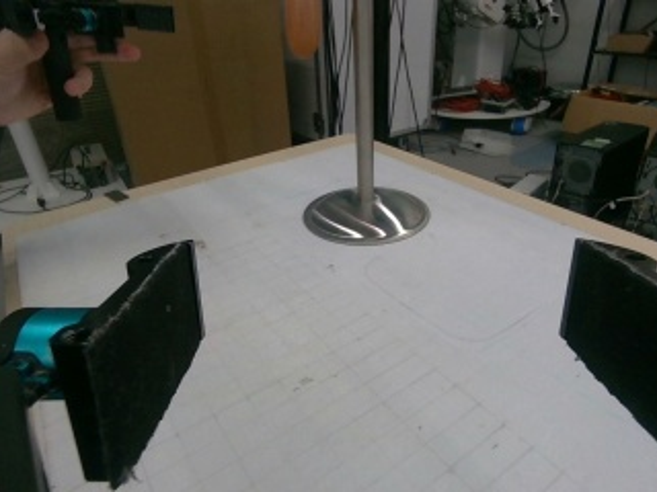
Prompt: How far away does pixel <596, 292> sit from the point where this was shot? Report lengths in mm. Roughly is fine. Write numbers in words.
Response: eighty-five millimetres

Prompt: camera distance: pixel <175, 406> less than pixel <329, 165>?
Response: yes

Prompt: How far into the scene is pixel <181, 97>, counting from the camera? Report lengths in mm. Roughly is fine. Write numbers in words.
Response: one thousand nine hundred thirty-eight millimetres

Prompt: how far away is pixel <140, 283> from the camera in this shot
Report lengths in mm. Roughly is fine. Write numbers in words.
Response: seventy-four millimetres

